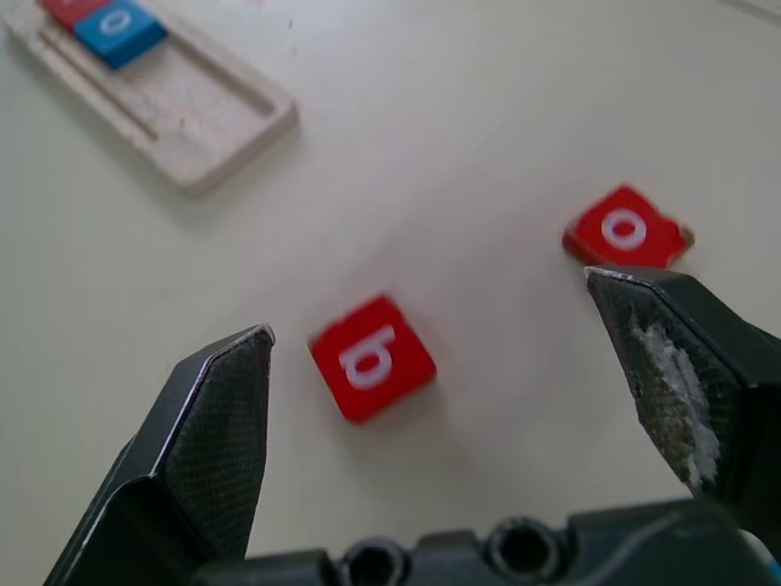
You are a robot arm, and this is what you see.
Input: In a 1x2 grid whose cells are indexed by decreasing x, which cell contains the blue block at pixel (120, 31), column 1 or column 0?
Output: column 1
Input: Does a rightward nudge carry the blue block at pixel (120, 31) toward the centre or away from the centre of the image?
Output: toward the centre
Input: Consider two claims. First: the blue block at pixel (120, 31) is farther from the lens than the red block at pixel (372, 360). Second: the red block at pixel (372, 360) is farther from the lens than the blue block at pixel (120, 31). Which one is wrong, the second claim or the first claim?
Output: the second claim
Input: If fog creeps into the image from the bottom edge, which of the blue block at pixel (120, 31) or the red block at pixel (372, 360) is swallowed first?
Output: the red block
